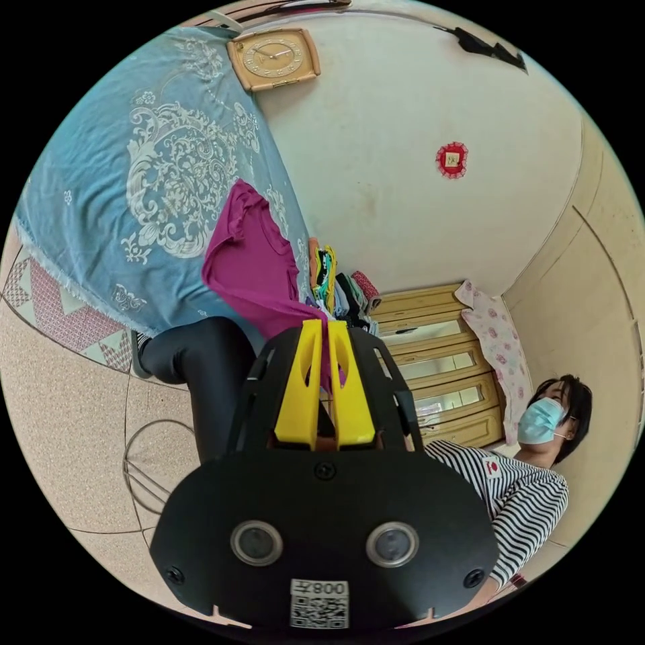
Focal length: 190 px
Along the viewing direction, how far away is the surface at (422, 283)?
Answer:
245.9 centimetres.
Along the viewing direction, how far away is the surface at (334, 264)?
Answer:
145.6 centimetres.
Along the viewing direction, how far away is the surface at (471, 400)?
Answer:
184.6 centimetres.
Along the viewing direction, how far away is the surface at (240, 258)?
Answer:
50.1 centimetres.
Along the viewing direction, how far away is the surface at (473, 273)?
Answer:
222.2 centimetres.
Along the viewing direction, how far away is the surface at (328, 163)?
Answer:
105.5 centimetres.
